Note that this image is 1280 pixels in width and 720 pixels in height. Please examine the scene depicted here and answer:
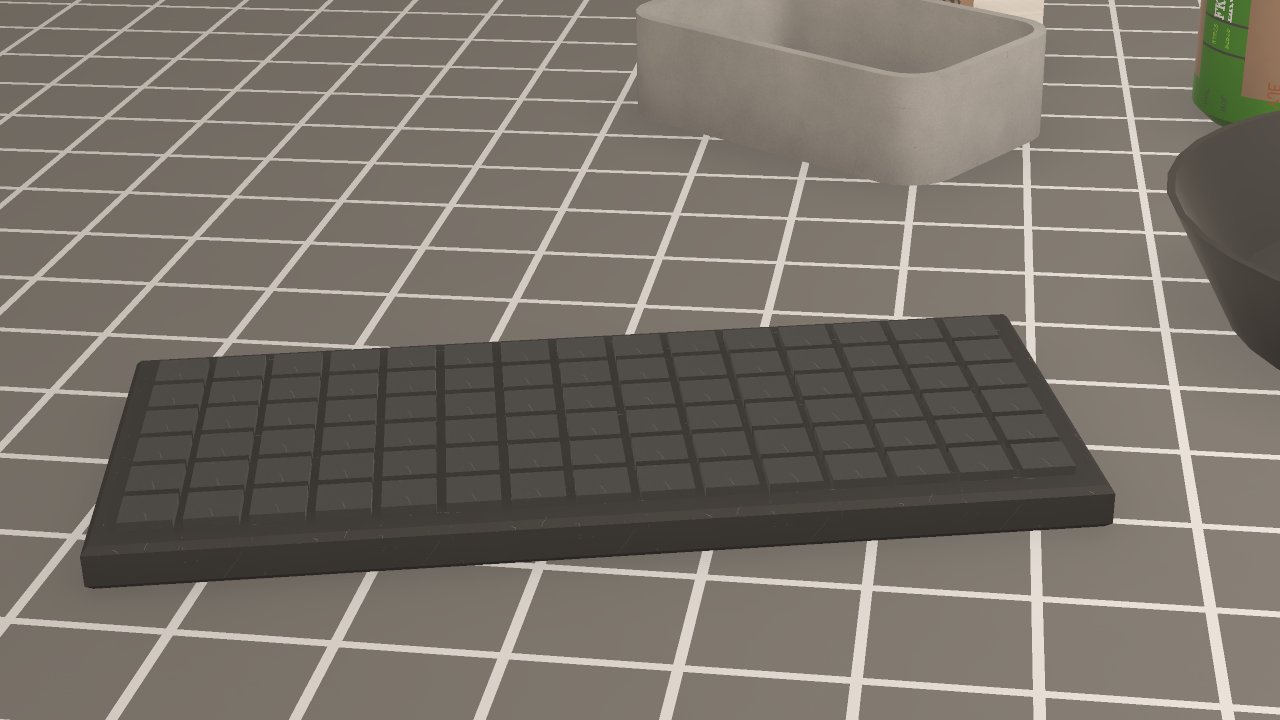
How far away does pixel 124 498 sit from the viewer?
24.52 inches

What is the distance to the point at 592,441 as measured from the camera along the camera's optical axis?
2.133 feet

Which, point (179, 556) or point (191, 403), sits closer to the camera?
point (179, 556)

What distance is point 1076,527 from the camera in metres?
0.630

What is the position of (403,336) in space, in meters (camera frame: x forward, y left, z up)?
(0.765, 0.086, 0.009)

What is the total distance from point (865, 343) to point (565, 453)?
12.2 cm

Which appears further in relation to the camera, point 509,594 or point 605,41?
point 605,41

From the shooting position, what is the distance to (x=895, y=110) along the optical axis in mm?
883

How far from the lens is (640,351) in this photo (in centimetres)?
70.9

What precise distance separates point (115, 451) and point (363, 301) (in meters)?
0.158

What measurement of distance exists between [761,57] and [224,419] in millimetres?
348

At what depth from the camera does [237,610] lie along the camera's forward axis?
597 mm

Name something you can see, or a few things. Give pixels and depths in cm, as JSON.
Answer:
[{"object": "keyboard", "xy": [584, 451], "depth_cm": 64.4}]

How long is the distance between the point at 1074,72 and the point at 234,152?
1.332ft

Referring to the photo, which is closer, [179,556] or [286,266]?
[179,556]

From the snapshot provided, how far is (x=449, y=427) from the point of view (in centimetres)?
66.1

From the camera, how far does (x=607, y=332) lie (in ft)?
2.510

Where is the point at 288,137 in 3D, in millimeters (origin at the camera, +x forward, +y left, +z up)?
(968, 161, 102)
